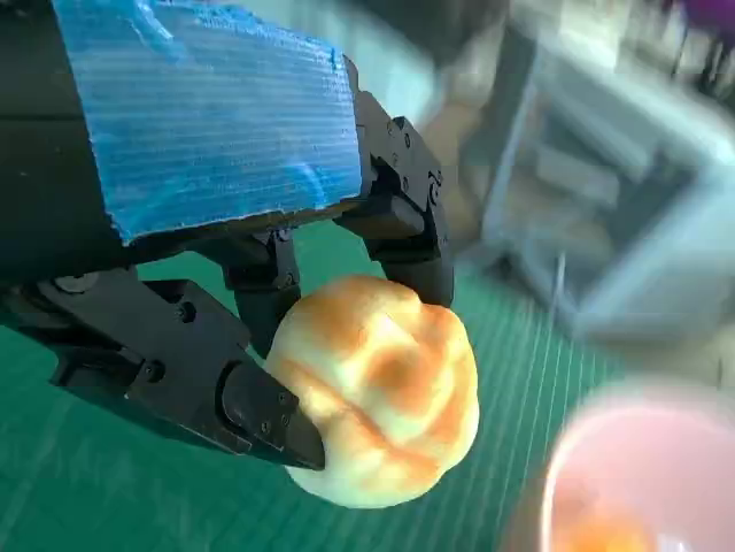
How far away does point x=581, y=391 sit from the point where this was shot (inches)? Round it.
Approx. 13 in
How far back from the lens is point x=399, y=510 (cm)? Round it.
Approx. 22 cm
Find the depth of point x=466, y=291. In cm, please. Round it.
Approx. 38 cm
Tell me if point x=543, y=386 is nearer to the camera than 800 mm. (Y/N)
Y
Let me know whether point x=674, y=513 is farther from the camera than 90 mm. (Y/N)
Y
